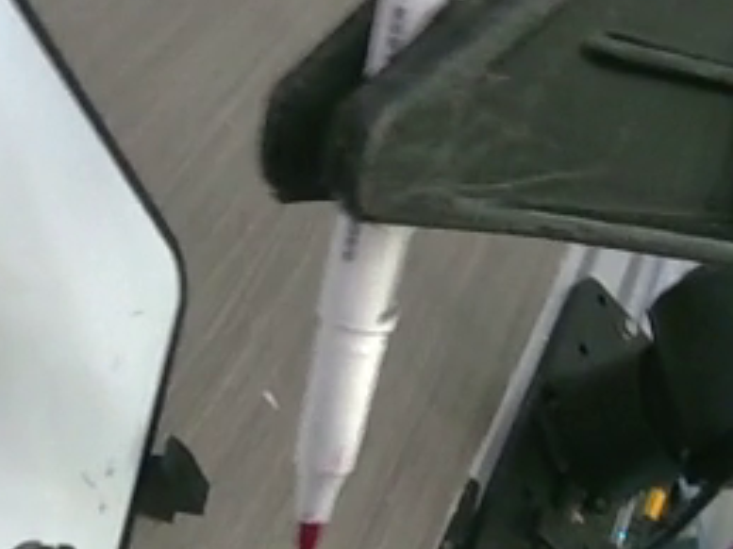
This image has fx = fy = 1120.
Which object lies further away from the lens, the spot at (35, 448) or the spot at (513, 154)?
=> Probably the spot at (35, 448).
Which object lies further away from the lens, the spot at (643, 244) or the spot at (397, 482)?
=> Probably the spot at (397, 482).
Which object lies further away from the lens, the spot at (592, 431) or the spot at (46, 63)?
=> Probably the spot at (592, 431).
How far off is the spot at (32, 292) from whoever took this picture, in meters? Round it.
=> It's 0.31 meters away.
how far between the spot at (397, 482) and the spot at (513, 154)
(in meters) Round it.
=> Looks like 0.34 meters.
